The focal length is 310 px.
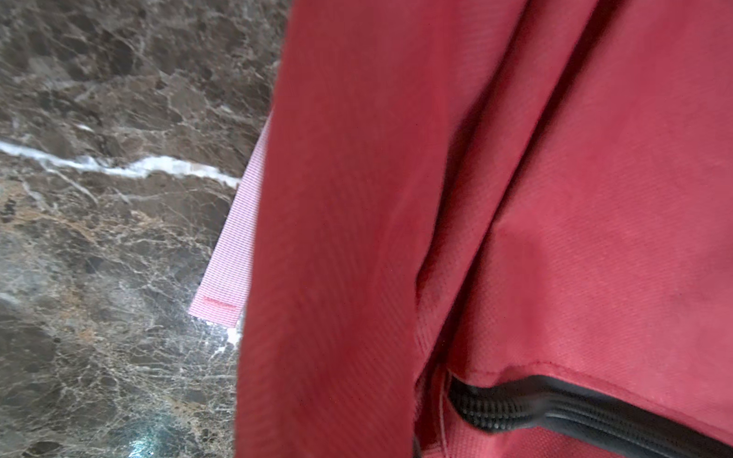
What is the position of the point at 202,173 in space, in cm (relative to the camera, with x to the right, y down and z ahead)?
(-8.3, -2.6, 15.9)

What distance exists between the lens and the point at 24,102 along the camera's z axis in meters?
0.140

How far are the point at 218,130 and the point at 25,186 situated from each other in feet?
0.298

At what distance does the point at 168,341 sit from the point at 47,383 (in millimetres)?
66

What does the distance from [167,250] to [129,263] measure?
0.79 inches

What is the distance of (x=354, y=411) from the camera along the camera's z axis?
65 millimetres

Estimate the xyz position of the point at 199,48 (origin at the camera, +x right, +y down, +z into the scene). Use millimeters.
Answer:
(-77, -78, 147)

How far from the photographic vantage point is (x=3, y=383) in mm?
166

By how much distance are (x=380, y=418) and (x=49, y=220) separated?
18.3 centimetres

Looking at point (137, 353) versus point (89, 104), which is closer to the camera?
point (89, 104)

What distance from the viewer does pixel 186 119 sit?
15.3 cm

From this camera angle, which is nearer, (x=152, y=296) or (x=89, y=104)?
(x=89, y=104)

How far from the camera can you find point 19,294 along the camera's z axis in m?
0.157

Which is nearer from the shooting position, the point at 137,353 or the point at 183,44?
the point at 183,44

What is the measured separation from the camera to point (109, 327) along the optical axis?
0.169 m

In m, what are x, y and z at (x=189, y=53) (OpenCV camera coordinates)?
(-0.082, -0.075, 0.147)

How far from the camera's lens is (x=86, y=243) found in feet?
0.516

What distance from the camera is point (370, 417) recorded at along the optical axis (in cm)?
6.6

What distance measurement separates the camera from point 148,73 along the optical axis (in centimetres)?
14.6

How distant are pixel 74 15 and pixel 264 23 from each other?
7.7 centimetres

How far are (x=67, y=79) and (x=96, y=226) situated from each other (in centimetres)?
6.3
